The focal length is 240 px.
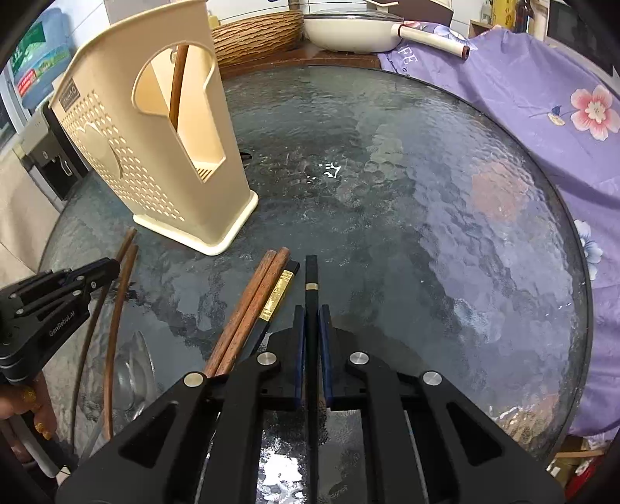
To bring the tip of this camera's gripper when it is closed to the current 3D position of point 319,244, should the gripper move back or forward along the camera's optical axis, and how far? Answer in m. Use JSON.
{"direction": "forward", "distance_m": 0.030}

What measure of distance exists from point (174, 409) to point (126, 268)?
170mm

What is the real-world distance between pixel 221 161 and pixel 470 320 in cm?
18.3

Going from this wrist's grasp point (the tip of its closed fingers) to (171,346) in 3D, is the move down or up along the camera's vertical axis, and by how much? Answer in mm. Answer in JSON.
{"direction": "down", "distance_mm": 27}

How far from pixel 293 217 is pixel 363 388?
13.4 centimetres

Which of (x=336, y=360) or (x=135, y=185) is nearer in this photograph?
(x=336, y=360)

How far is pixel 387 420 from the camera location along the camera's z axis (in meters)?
0.046

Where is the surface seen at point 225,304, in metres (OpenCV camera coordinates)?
(-0.054, 0.034, 0.143)

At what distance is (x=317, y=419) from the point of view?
98 mm

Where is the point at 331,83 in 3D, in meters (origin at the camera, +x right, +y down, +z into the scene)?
(0.036, -0.282, 0.332)

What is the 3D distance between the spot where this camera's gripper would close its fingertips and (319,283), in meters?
0.023

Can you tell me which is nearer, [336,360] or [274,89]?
[336,360]

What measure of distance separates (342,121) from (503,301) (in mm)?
245

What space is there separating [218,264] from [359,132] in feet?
0.644

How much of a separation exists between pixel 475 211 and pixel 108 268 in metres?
0.310

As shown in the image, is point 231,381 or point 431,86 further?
point 431,86

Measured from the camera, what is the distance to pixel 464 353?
10.9cm

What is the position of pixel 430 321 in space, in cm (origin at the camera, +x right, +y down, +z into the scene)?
(7.1, 4.1, 12.3)

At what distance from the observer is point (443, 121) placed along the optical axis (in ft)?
0.798

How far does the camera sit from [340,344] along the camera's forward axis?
8.3 centimetres

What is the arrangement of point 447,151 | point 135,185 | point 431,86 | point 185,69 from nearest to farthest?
point 185,69 → point 135,185 → point 447,151 → point 431,86

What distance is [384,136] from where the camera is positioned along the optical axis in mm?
225

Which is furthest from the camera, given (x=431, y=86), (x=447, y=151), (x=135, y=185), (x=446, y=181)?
(x=431, y=86)

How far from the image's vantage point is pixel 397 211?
16.8cm

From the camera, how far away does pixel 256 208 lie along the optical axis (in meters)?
0.184

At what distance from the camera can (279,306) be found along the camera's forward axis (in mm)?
138

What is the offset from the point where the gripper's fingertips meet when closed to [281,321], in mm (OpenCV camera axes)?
(-18, 5, 5)
